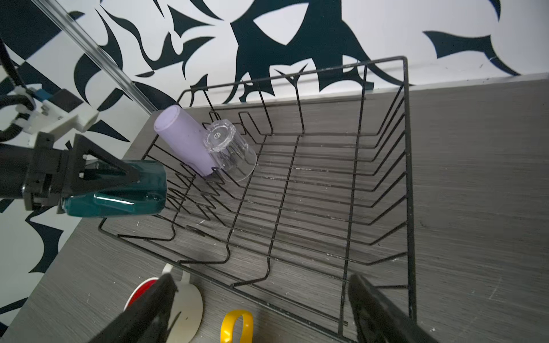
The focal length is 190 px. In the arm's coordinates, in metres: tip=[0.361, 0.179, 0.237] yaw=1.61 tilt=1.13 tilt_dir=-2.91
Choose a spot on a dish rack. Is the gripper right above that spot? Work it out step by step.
Dish rack: at (275, 235)
Going straight down, the gripper lands at: (321, 306)
Gap right in the image ≈ -0.057 m
Gap up in the image ≈ 0.098 m
Image right, in the arm's axes = (cos(yaw), sin(yaw)) = (cos(1.61), sin(1.61)) = (-0.039, 0.999)
Image up, in the arm's axes = (-sin(yaw), cos(yaw)) = (-0.999, -0.039)
Move = gap right · image right + gap up · image up = -0.057 · (-0.039, 0.999) + 0.098 · (-0.999, -0.039) = (-0.096, -0.061) m
Goal = tip + move = (0.361, 0.179) + (-0.096, -0.061) = (0.265, 0.118) m
Distance to move = √((-0.096)² + (-0.061)²) = 0.114 m
Lined up (within 0.02 m)? 0.114 ≥ 0.02, so no
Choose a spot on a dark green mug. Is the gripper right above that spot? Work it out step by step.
Dark green mug: at (138, 198)
Going straight down, the gripper lands at: (321, 306)
Gap right in the image ≈ -0.204 m
Gap up in the image ≈ 0.117 m
Image right, in the arm's axes = (cos(yaw), sin(yaw)) = (cos(1.61), sin(1.61)) = (-0.039, 0.999)
Image up, in the arm's axes = (-sin(yaw), cos(yaw)) = (-0.999, -0.039)
Move = gap right · image right + gap up · image up = -0.204 · (-0.039, 0.999) + 0.117 · (-0.999, -0.039) = (-0.109, -0.208) m
Goal = tip + move = (0.361, 0.179) + (-0.109, -0.208) = (0.252, -0.029) m
Distance to move = √((-0.109)² + (-0.208)²) = 0.235 m
Lined up (within 0.02 m)? 0.235 ≥ 0.02, so no
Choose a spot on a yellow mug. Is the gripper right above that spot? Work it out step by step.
Yellow mug: at (227, 325)
Going straight down, the gripper lands at: (321, 306)
Gap right in the image ≈ -0.095 m
Gap up in the image ≈ -0.017 m
Image right, in the arm's axes = (cos(yaw), sin(yaw)) = (cos(1.61), sin(1.61)) = (-0.039, 0.999)
Image up, in the arm's axes = (-sin(yaw), cos(yaw)) = (-0.999, -0.039)
Move = gap right · image right + gap up · image up = -0.095 · (-0.039, 0.999) + (-0.017) · (-0.999, -0.039) = (0.021, -0.094) m
Goal = tip + move = (0.361, 0.179) + (0.021, -0.094) = (0.382, 0.085) m
Distance to move = √(0.021² + (-0.094)²) = 0.096 m
Lined up (within 0.02 m)? 0.096 ≥ 0.02, so no
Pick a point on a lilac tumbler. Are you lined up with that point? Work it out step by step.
Lilac tumbler: at (178, 129)
Going straight down, the gripper lands at: (321, 306)
Gap right in the image ≈ -0.181 m
Gap up in the image ≈ 0.245 m
Image right, in the arm's axes = (cos(yaw), sin(yaw)) = (cos(1.61), sin(1.61)) = (-0.039, 0.999)
Image up, in the arm's axes = (-sin(yaw), cos(yaw)) = (-0.999, -0.039)
Move = gap right · image right + gap up · image up = -0.181 · (-0.039, 0.999) + 0.245 · (-0.999, -0.039) = (-0.238, -0.190) m
Goal = tip + move = (0.361, 0.179) + (-0.238, -0.190) = (0.123, -0.011) m
Distance to move = √((-0.238)² + (-0.190)²) = 0.305 m
Lined up (within 0.02 m)? 0.305 ≥ 0.02, so no
